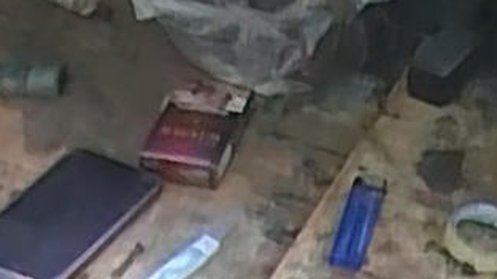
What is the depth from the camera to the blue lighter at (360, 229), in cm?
71.5
